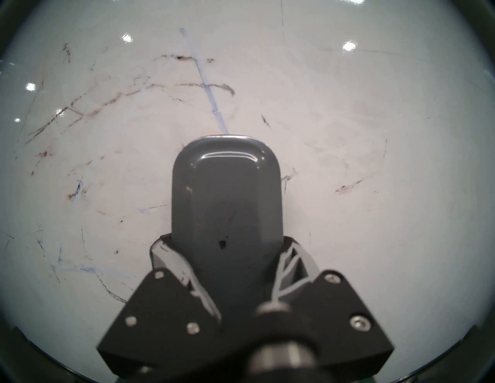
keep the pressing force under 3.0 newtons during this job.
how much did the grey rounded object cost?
i can't tell its price from the photo.
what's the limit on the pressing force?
the pressing force should stay under 3.0 newtons.
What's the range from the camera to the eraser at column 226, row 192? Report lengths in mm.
94 mm
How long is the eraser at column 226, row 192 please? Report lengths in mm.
92 mm
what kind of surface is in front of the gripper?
a shiny white surface with smudges and marks
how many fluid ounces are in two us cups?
two us cups is 16 us fluid ounces.
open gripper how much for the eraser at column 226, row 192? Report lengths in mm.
58 mm
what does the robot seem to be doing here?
it looks like it's using the grey rounded thing it's gripping to wipe marks off.
